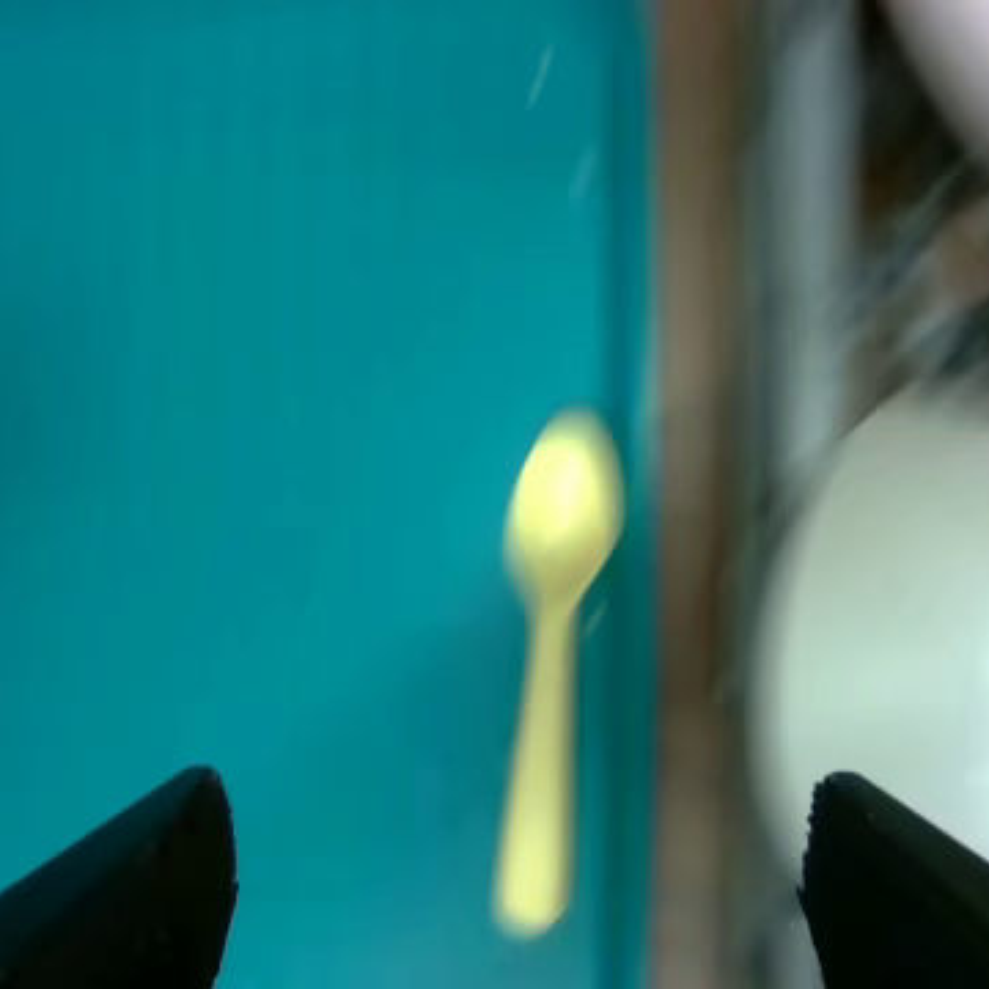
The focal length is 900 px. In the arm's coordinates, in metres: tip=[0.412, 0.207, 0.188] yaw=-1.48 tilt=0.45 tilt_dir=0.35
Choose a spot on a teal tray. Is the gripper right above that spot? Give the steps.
Teal tray: at (229, 262)
Going straight down, the gripper lands at: (593, 607)
Offset right in the picture ≈ -0.128 m
Offset up in the picture ≈ 0.116 m
Picture right, in the arm's axes = (cos(yaw), sin(yaw)) = (cos(-1.48), sin(-1.48)) = (0.091, -0.996)
Picture up, in the arm's axes = (-sin(yaw), cos(yaw)) = (0.996, 0.091)
Move = offset right * picture right + offset up * picture up = -0.128 * (0.091, -0.996) + 0.116 * (0.996, 0.091) = (0.104, 0.138) m
Goal = tip + move = (0.412, 0.207) + (0.104, 0.138) = (0.516, 0.345) m
Length of the move = sqrt(0.104^2 + 0.138^2) = 0.173 m
Lined up (within 0.02 m)? 0.173 >= 0.02, so no
